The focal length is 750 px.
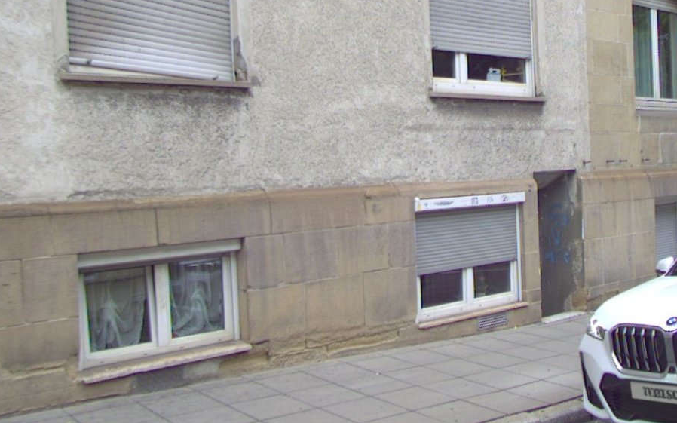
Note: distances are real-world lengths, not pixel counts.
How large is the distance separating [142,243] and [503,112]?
4630 mm

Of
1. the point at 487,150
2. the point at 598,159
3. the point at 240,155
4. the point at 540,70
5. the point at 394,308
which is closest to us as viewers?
the point at 240,155

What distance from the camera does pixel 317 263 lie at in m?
7.16

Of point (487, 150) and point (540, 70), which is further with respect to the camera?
point (540, 70)

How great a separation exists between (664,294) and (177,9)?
4499 mm

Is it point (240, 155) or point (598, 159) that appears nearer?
point (240, 155)

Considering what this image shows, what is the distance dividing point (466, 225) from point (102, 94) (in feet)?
13.9

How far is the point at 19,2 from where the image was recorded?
5675 mm

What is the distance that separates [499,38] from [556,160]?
5.59ft

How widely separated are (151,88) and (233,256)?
163 cm

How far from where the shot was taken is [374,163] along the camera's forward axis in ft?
25.2

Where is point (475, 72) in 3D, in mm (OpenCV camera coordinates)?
(2005, -1941, 10752)

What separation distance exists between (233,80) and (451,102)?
2.73 metres

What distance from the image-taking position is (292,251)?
6986 mm

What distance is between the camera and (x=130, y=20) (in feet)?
20.5

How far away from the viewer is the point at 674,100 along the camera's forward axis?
11.6 metres

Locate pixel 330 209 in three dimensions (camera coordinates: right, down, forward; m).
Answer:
(-0.07, -0.02, 7.24)

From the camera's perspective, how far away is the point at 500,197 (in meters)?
8.62

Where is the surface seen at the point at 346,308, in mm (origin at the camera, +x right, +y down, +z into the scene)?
(87, 913, 7340)

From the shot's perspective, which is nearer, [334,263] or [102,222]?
[102,222]

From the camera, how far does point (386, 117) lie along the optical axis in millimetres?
7775

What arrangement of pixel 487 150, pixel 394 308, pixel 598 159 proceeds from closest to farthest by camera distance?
pixel 394 308
pixel 487 150
pixel 598 159

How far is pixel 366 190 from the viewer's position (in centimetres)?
755
